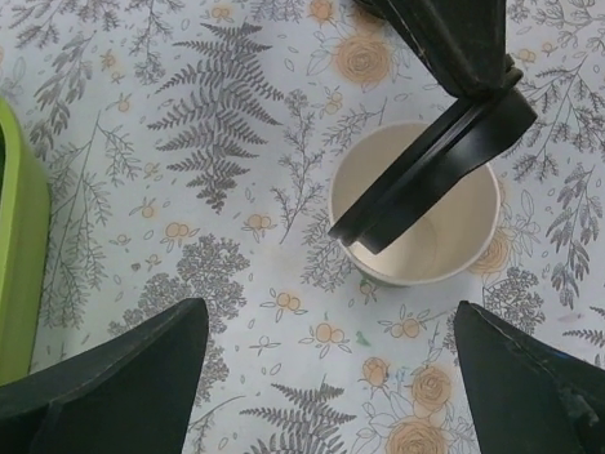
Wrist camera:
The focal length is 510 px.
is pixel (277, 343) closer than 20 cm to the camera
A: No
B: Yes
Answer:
A
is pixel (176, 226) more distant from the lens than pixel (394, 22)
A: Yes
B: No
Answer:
A
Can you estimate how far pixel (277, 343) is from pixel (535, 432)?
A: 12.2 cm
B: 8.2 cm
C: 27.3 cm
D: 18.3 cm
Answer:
C
